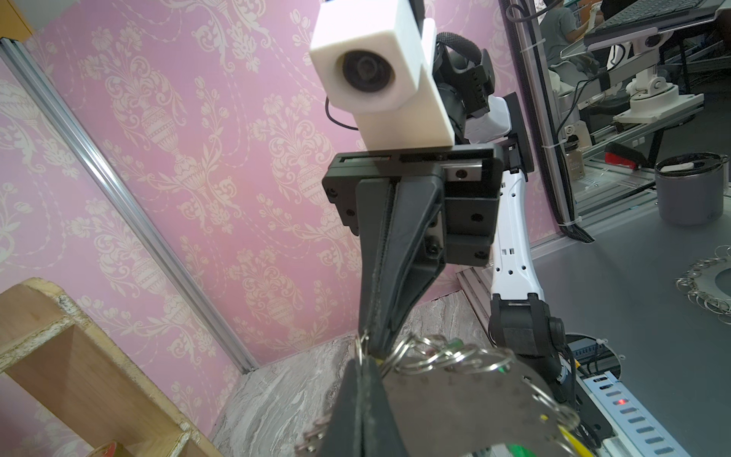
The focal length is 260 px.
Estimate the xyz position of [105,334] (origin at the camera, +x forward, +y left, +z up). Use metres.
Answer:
(0.325, 0.326, -0.132)

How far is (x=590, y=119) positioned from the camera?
101.7 cm

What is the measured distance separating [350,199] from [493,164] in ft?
0.271

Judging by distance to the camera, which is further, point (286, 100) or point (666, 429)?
point (286, 100)

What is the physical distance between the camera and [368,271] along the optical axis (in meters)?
0.120

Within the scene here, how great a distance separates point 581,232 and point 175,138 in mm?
1009

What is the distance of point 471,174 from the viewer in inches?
5.42

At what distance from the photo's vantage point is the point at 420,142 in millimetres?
150

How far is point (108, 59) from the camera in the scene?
1.909 feet

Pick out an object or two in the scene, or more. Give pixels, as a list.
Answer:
- grey band [455,404]

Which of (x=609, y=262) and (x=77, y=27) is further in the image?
(x=77, y=27)

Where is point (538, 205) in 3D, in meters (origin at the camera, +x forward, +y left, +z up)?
(0.641, -0.440, 0.045)

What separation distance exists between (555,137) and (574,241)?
0.239 m

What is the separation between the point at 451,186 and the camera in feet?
0.497

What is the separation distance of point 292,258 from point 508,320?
0.551m

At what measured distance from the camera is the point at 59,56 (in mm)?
582

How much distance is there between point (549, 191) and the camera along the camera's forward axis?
62.2 cm

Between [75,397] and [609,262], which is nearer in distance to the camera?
[75,397]
